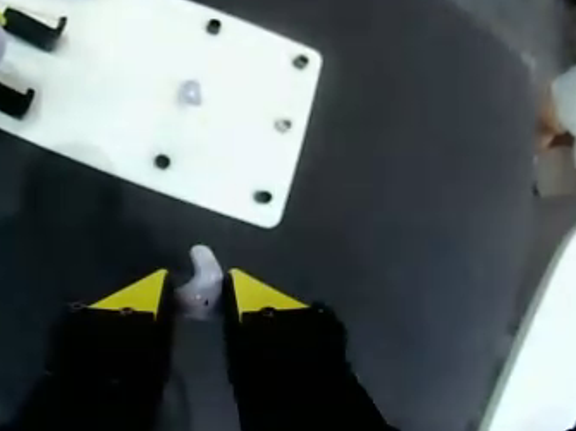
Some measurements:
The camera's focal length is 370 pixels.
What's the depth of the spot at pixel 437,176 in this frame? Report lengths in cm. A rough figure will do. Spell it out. Thirty-five centimetres
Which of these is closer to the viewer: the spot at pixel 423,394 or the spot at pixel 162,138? The spot at pixel 162,138
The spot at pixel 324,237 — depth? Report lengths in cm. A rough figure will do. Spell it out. Thirty centimetres
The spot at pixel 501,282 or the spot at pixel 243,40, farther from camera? The spot at pixel 501,282
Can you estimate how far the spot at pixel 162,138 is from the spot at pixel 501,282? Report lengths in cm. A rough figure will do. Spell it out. Forty-one centimetres
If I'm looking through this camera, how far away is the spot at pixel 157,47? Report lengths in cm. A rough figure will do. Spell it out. Twenty-five centimetres
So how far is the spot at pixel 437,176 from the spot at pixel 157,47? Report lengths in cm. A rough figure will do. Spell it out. Twenty-nine centimetres
